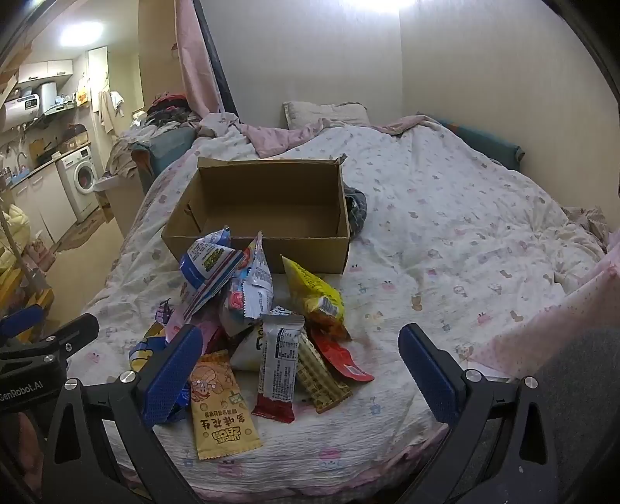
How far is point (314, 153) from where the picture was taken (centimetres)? 84.2
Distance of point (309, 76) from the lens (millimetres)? 1423
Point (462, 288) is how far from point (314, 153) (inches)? 28.4
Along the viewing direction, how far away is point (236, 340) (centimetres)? 25.5
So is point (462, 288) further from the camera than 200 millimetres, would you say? Yes.
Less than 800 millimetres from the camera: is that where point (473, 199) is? Yes.
